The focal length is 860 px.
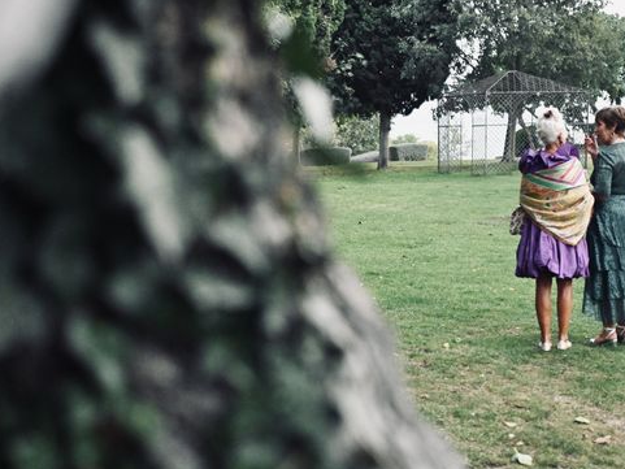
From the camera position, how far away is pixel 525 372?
22.1ft

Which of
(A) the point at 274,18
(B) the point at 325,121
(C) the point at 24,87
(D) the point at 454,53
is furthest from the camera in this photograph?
(D) the point at 454,53

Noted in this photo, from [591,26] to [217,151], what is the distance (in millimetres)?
40327

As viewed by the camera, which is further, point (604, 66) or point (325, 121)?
point (604, 66)

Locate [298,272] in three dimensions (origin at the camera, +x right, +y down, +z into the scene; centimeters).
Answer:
(-1, 3, 79)

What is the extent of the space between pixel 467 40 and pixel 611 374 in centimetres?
3193

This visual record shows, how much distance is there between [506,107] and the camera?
34.8m

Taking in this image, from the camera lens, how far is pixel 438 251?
13028 millimetres

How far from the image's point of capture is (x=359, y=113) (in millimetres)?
37175

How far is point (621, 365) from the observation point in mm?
6863

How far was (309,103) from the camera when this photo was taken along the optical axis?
3.01 feet

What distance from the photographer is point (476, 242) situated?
45.5 feet

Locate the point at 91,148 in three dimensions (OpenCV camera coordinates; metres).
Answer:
(-0.17, -0.06, 0.65)

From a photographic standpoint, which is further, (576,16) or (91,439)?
(576,16)

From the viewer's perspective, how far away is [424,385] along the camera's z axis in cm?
653

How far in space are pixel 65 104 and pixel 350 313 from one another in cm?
35

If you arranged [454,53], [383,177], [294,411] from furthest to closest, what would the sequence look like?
[454,53] → [383,177] → [294,411]

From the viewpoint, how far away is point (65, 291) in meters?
0.66

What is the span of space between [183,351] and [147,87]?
0.21 m

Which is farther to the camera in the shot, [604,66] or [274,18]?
[604,66]

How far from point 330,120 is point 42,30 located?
38 cm

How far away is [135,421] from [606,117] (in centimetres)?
680

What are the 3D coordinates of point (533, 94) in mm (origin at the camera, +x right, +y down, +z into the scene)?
(8135, -5169, 31493)
